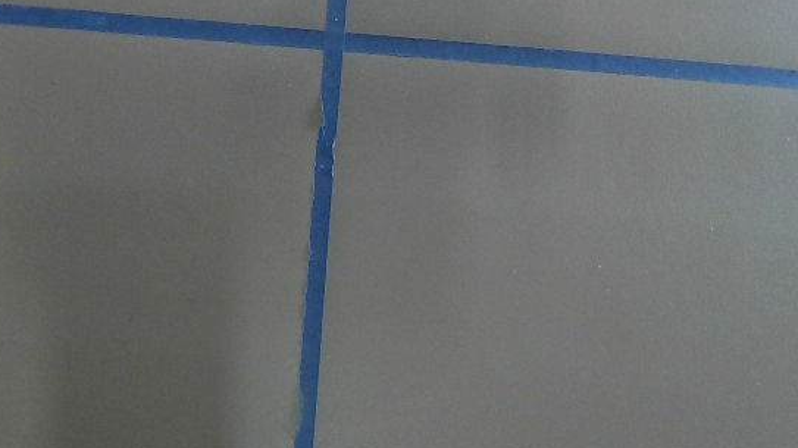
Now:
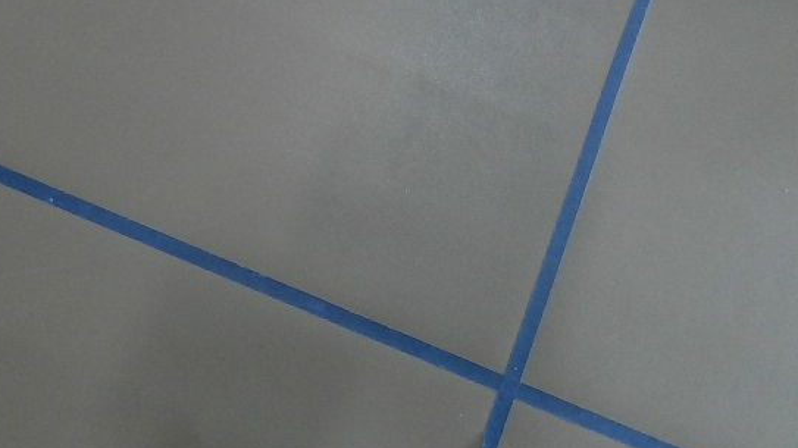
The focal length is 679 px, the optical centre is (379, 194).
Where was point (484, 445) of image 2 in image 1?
[323, 109]
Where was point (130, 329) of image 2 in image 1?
out of view
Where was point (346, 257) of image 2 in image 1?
out of view
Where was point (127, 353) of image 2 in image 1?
out of view
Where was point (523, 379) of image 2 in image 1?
[348, 28]
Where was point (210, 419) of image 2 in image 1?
[23, 172]
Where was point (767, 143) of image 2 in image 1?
out of view
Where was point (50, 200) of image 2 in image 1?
out of view
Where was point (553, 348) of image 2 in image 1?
out of view
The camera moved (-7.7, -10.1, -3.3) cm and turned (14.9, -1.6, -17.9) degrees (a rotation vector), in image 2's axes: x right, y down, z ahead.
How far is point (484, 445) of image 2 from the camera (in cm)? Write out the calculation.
In image 1: (323, 109)
Lens distortion: small
Without the rotation = (323, 109) rotated by (-14.9, 1.6, 17.9) degrees = (343, 274)
Shift in y = 274 - 445 = -171 px
Pixels from centre = 274 - 194 = 80 px
Depth = (focal length * move down - pixels from centre * move ahead) / shift = (679 * (-10.1) - 80 * (-3.3)) / (-171) = (-6857.9 - (-264)) / (-171) = -6593.9 / (-171) = 38.6 cm
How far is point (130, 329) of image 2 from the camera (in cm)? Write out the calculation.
In image 1: out of view, so can't triangulate
Estimated depth ≈ 38.6 cm
